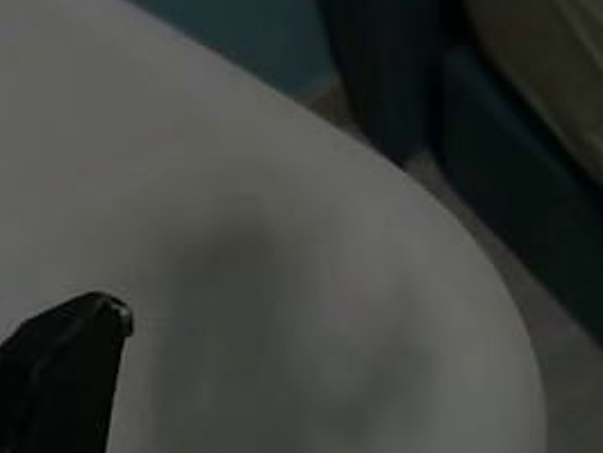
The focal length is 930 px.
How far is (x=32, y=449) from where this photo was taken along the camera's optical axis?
8.2cm

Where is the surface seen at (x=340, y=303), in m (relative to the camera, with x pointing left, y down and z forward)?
(-0.016, 0.032, 0.386)

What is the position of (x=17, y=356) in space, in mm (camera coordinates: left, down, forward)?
(27, 13, 91)

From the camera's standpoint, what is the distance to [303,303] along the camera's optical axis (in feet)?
1.281

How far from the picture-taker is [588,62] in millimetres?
560

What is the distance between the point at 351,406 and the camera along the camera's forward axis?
377mm

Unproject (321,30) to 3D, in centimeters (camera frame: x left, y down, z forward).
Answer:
(-2.0, -18.0, 85.3)

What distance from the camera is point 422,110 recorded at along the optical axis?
854mm

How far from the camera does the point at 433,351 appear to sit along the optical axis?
0.373m

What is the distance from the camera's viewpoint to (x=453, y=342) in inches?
14.64

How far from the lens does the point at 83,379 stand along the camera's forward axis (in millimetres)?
97

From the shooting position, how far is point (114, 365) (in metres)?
0.110
